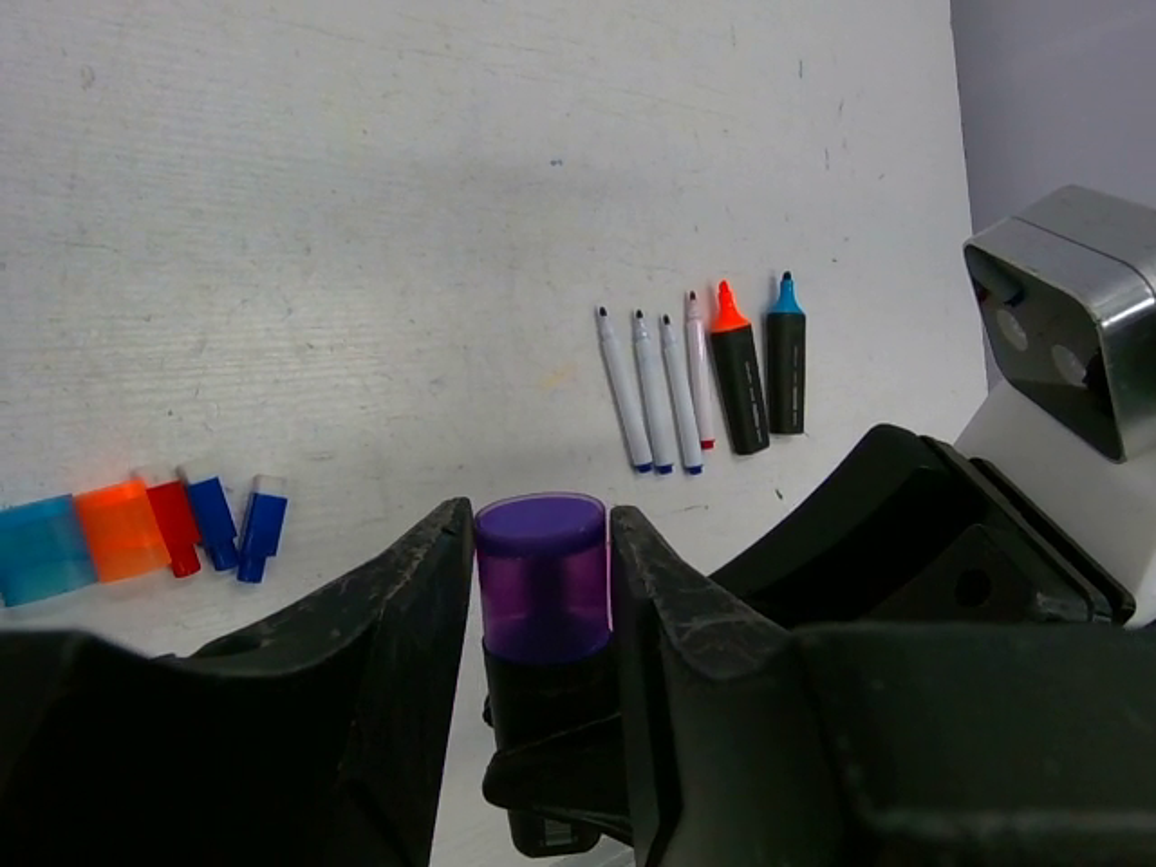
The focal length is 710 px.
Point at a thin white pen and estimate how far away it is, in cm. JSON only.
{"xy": [672, 351], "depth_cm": 38.3}
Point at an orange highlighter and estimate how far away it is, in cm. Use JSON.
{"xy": [732, 335], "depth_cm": 39.7}
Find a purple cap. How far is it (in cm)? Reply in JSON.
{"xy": [539, 540], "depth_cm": 13.9}
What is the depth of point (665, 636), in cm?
7.8
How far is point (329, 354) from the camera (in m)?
0.288
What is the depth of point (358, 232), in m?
0.296
